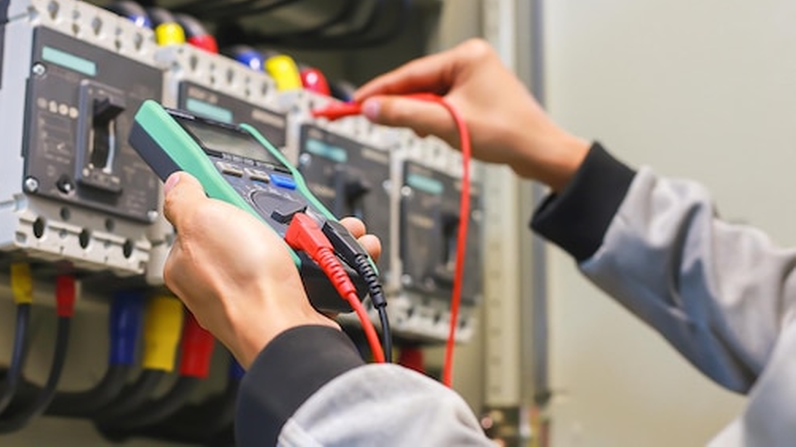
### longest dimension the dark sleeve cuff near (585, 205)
Probably 0.3 feet.

